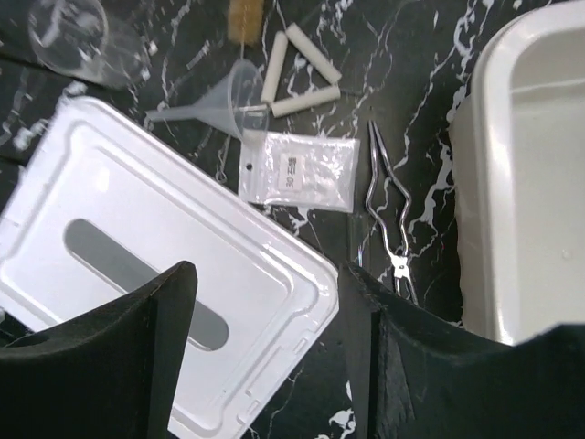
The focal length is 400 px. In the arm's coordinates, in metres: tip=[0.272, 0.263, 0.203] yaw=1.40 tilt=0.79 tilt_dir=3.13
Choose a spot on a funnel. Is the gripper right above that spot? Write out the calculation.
Funnel: at (225, 101)
Spot straight below the gripper: (307, 223)
Gap right in the picture ≈ -0.063 m
Gap up in the picture ≈ 0.098 m
Picture right, in the arm's axes = (cos(yaw), sin(yaw)) = (cos(1.40), sin(1.40)) = (0.170, 0.985)
Picture up, in the arm's axes = (-sin(yaw), cos(yaw)) = (-0.985, 0.170)
Move = gap right × picture right + gap up × picture up = -0.063 × (0.170, 0.985) + 0.098 × (-0.985, 0.170) = (-0.107, -0.045) m
New position = tip + move = (0.272, 0.263) + (-0.107, -0.045) = (0.165, 0.218) m
Length of the move = √((-0.107)² + (-0.045)²) = 0.116 m
Lined up (within 0.02 m)? 0.116 ≥ 0.02, so no
